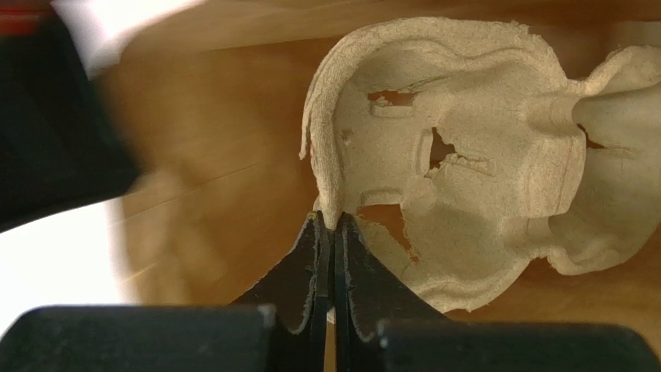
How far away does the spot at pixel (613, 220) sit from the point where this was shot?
Approx. 19 centimeters.
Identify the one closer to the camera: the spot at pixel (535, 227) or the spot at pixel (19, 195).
The spot at pixel (19, 195).
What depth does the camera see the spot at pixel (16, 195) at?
Approx. 12 centimeters.
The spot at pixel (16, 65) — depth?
Approx. 10 centimeters.
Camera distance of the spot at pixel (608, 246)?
Approx. 18 centimeters.
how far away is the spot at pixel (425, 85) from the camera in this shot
Approx. 15 centimeters.
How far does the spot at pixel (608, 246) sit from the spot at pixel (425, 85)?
Approx. 10 centimeters.
